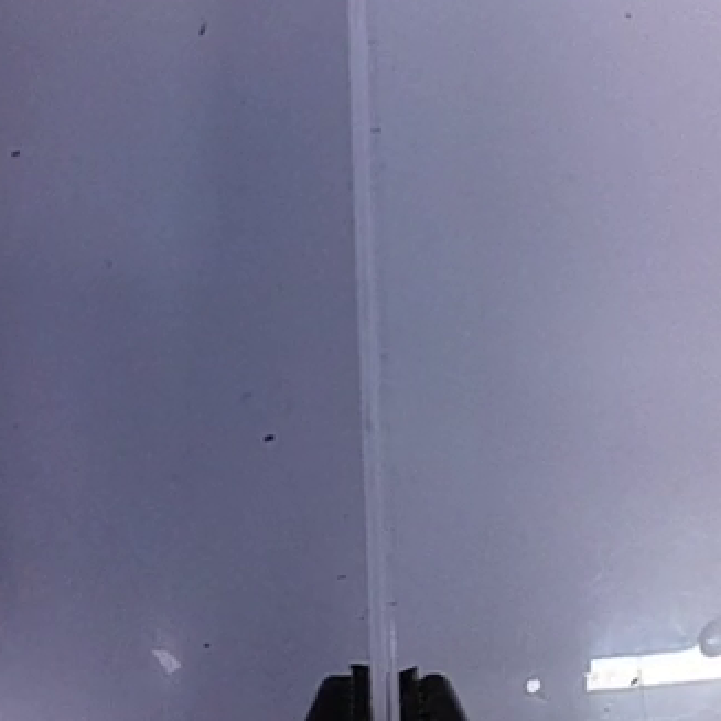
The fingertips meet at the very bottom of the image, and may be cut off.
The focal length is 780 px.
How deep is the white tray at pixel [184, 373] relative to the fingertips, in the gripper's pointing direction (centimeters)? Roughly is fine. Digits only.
3
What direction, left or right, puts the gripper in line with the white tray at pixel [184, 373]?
left
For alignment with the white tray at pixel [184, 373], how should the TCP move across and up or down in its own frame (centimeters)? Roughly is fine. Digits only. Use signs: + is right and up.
(-3, 3)
